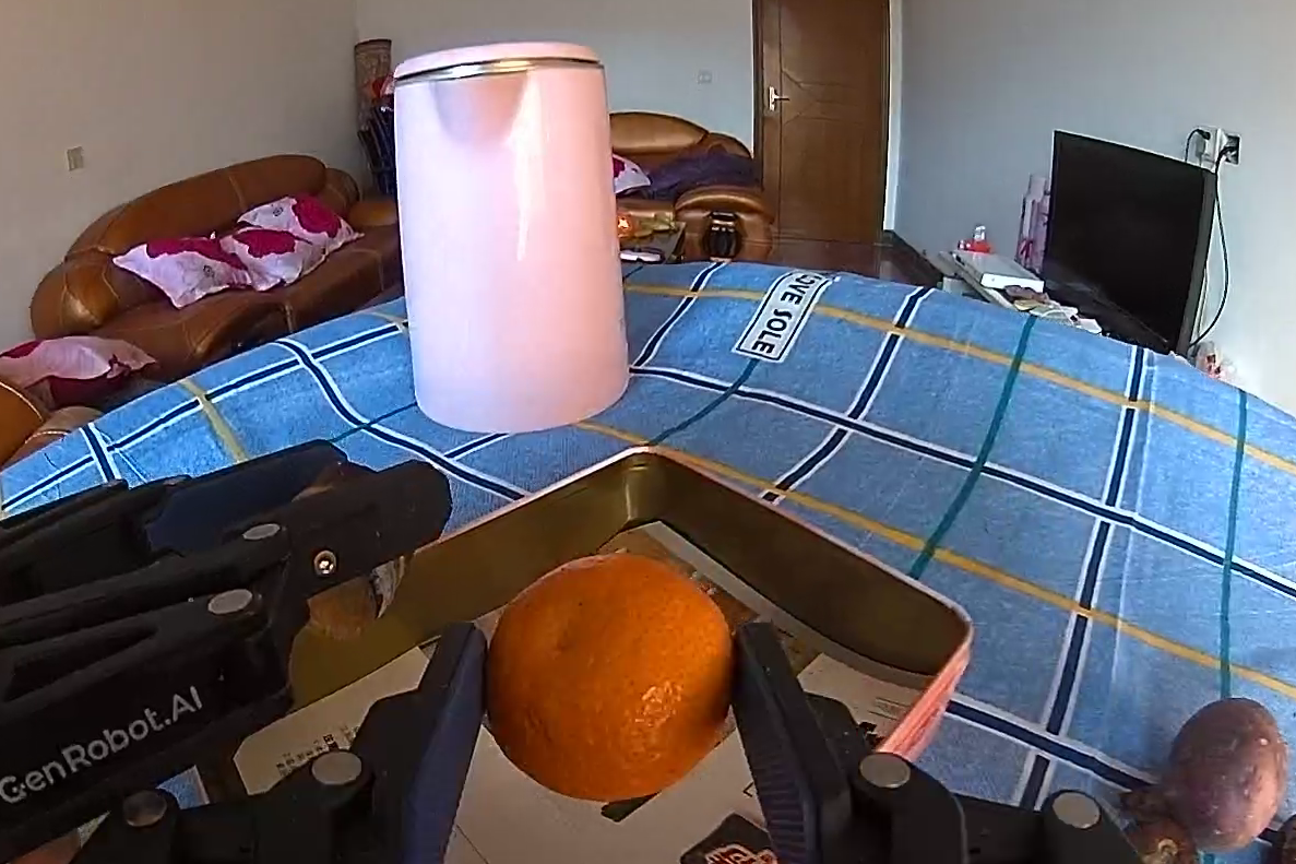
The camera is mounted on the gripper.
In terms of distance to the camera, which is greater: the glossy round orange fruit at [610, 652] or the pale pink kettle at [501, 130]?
The pale pink kettle is more distant.
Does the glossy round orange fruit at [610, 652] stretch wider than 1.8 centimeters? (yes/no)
Yes.
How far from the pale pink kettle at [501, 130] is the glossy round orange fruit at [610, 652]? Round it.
Best guess: 0.28 meters.
